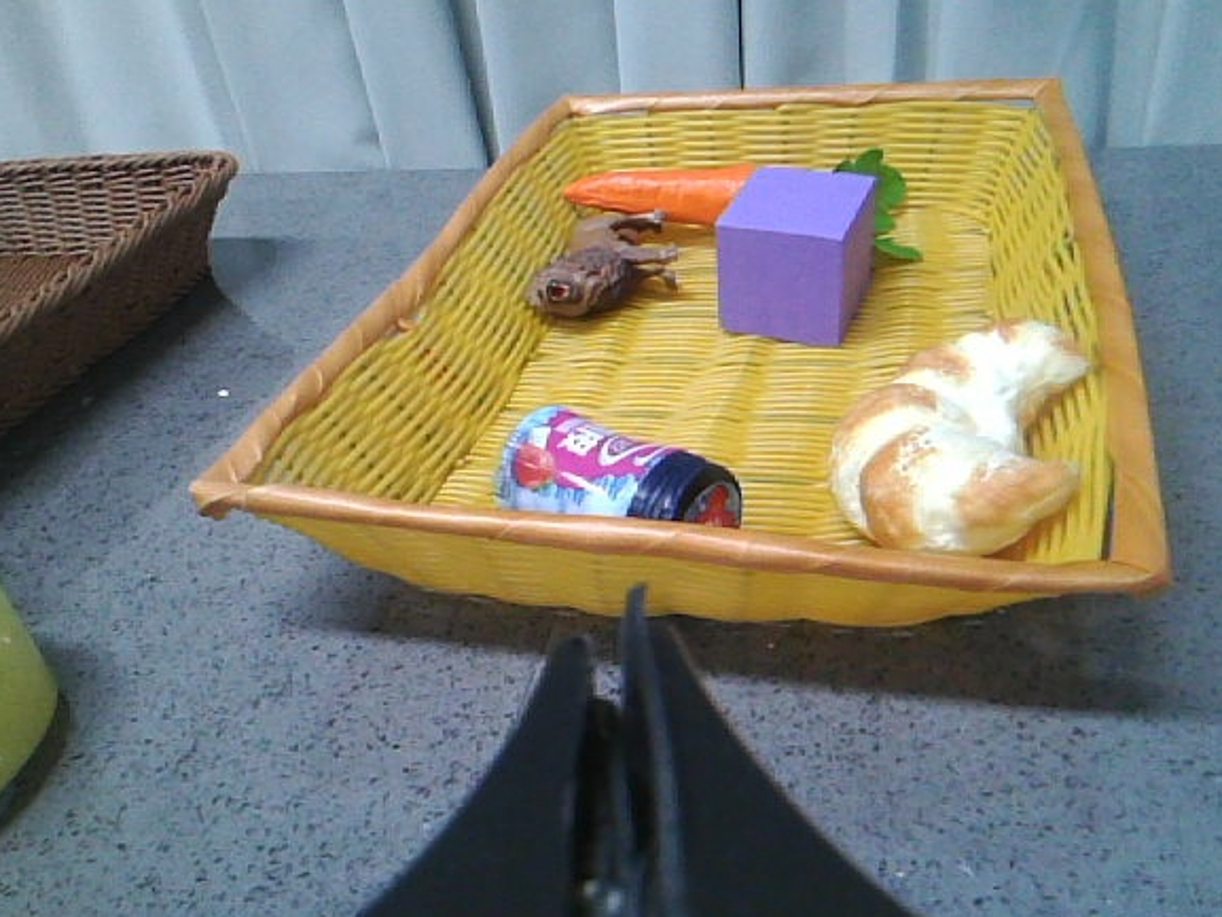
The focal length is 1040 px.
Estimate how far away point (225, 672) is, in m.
0.364
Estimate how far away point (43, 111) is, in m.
0.870
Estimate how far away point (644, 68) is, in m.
0.731
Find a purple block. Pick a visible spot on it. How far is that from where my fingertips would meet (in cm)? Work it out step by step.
Where the fingertips would meet: at (623, 713), depth ≈ 11.7 cm
Purple block: at (795, 234), depth ≈ 46.1 cm
Forward = object depth − fingertip depth = 46.1 − 11.7 = 34.4 cm
Right of the fingertips ≈ 8.5 cm
Down from the fingertips ≈ -11.7 cm
Distance = √(forward² + right² + down²) = √(34.4² + 8.5² + (-11.7)²) = 37.3 cm
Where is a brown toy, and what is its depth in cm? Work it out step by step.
Position in the image: (606, 265)
Edges: (531, 282), (659, 245)
Size in pixels = √((659 − 531)² + (282 − 245)²) = 133 px
True size ≈ 7.0 cm
Distance = focal length × true size ÷ size in pixels = 1040 × 7.0 ÷ 133 = 54.7 cm
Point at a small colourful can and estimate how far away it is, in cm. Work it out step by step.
Position in the image: (564, 466)
Edges: (505, 454), (732, 475)
Size in pixels = √((732 − 505)² + (475 − 454)²) = 228 px
True size ≈ 8.1 cm
Distance = focal length × true size ÷ size in pixels = 1040 × 8.1 ÷ 228 = 36.9 cm
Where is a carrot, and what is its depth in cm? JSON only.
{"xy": [691, 195], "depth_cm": 56.4}
